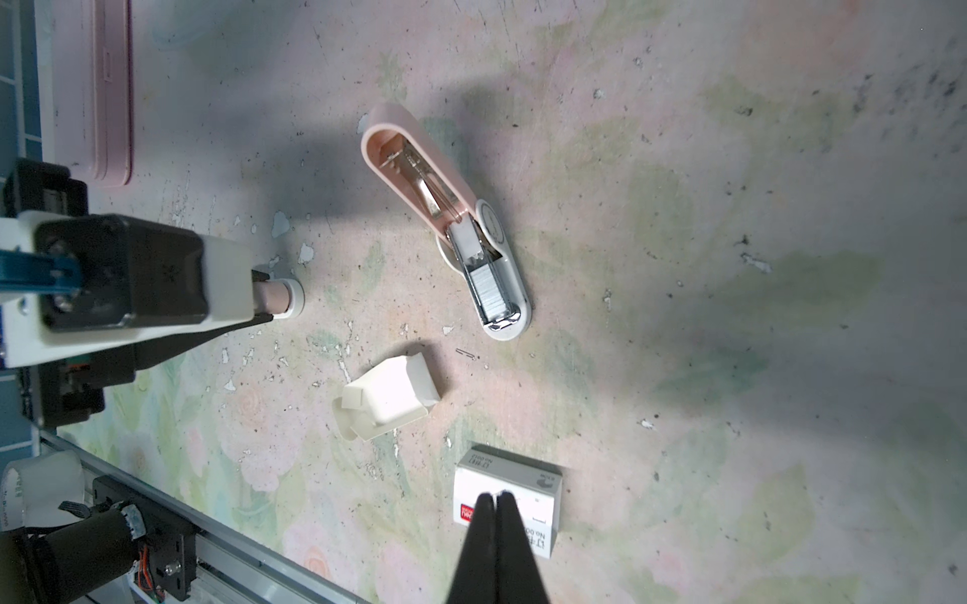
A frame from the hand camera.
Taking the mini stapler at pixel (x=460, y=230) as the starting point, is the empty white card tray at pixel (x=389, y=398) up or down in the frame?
down
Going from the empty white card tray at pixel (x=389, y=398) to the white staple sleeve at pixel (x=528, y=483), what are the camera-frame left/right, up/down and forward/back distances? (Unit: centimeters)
right: 8.3 centimeters, down: 2.9 centimeters and back: 4.7 centimeters
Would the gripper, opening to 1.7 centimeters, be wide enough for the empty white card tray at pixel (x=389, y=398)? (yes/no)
no
